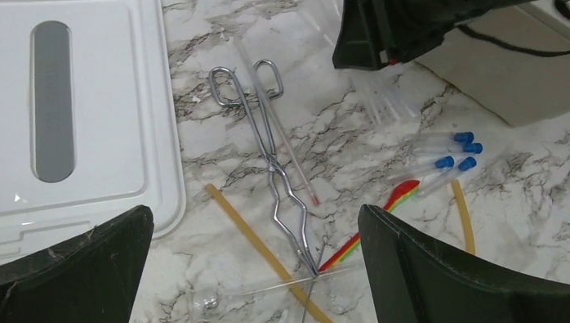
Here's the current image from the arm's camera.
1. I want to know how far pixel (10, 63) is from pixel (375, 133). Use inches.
14.7 inches
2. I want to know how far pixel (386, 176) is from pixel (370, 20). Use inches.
6.8 inches
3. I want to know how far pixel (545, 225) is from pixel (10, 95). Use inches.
22.3 inches
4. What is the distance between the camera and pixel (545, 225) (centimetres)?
39.8 centimetres
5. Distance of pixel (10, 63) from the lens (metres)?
0.328 metres
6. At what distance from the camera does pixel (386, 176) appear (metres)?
0.380 metres
